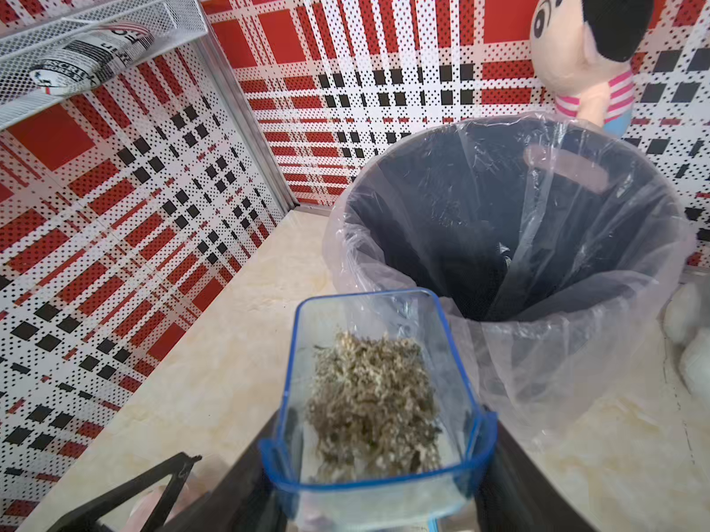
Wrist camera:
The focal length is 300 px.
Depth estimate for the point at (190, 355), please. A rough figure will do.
578 mm.
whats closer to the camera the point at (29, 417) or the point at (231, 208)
It looks like the point at (29, 417) is nearer.
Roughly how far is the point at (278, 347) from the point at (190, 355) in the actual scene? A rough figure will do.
Somewhere around 174 mm.
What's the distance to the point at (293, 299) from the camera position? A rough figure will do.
Approximately 600 mm.
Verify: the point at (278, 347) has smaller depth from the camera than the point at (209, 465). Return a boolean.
false
